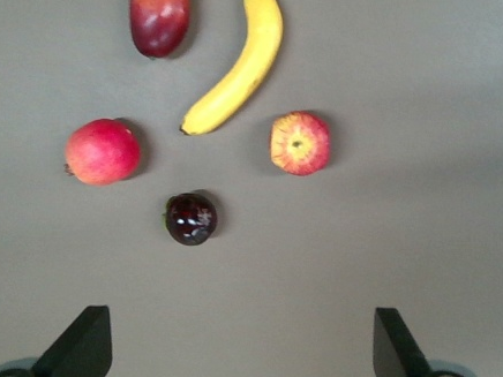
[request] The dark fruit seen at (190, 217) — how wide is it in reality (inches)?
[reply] 2.3 in
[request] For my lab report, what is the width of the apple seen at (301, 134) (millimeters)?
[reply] 62 mm
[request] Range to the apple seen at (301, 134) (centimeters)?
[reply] 46.8 cm
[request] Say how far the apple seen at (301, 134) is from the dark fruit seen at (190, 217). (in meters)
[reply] 0.156 m
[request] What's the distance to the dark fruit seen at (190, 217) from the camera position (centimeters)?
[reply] 50.3 cm
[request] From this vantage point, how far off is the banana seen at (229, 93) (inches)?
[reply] 19.3 in
